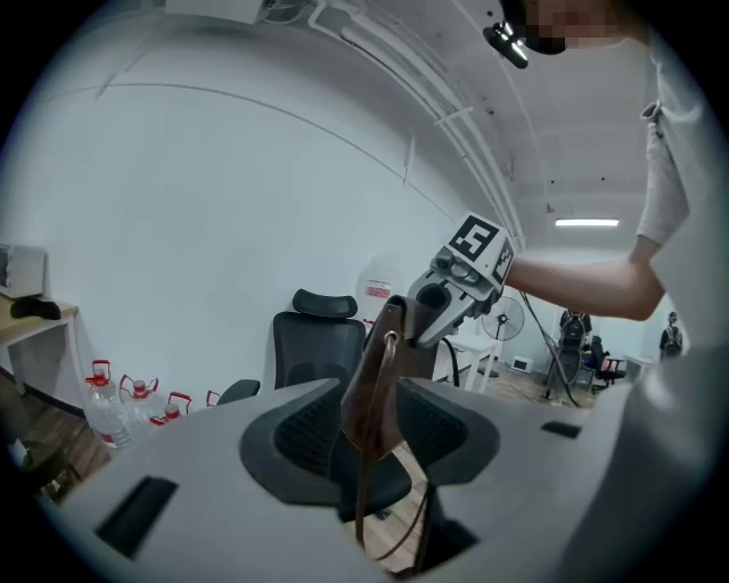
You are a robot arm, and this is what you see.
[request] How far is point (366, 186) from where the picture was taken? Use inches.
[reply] 46.9 in
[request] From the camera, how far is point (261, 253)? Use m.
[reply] 0.834 m
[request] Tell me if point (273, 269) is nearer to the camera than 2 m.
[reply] Yes
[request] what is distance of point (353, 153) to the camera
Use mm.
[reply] 1098 mm
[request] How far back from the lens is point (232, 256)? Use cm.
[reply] 74.9 cm
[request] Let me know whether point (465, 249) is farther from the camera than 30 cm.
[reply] No
